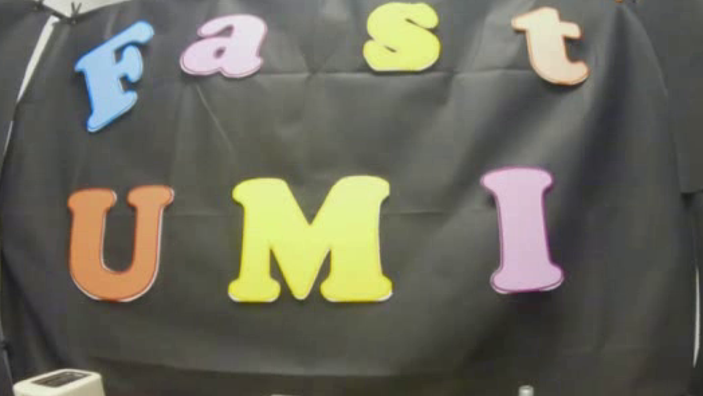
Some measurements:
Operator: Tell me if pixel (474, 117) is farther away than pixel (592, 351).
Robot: Yes.
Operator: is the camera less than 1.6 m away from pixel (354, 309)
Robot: Yes.
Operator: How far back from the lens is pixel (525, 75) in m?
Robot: Approximately 0.97 m.
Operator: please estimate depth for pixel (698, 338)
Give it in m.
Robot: Approximately 0.71 m.
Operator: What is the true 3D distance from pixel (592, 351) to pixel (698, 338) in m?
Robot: Approximately 0.29 m.
